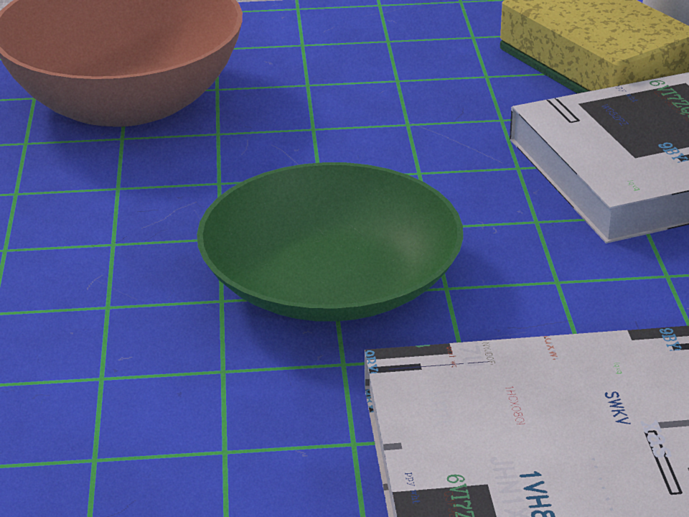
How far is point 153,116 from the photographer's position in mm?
877

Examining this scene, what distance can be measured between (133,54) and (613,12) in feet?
1.00

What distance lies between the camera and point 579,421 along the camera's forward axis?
24.99 inches

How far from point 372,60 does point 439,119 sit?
8.8 centimetres

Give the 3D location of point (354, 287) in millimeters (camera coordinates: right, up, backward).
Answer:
(5, -15, -752)

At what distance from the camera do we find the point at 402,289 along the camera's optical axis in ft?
2.45

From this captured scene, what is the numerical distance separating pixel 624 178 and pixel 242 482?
0.29 metres

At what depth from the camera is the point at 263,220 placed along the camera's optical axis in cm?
78.9

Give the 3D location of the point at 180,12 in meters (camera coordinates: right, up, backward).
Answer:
(-0.105, 0.157, -0.955)

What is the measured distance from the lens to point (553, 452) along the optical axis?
0.62 metres

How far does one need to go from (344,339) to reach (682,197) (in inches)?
8.10

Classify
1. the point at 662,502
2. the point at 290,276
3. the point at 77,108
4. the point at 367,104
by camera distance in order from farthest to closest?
the point at 367,104, the point at 77,108, the point at 290,276, the point at 662,502

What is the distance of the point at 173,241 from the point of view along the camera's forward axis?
2.609 feet

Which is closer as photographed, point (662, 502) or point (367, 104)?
point (662, 502)

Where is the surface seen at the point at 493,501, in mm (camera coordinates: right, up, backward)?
(59, -97, -595)

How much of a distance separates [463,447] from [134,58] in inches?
17.12

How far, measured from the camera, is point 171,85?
2.796ft

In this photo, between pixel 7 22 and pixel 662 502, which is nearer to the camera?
pixel 662 502

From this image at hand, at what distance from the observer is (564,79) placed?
0.93 metres

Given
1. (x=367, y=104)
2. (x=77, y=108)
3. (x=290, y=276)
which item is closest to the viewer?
(x=290, y=276)

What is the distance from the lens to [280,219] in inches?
31.22

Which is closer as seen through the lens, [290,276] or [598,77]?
[290,276]

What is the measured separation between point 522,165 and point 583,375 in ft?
0.73
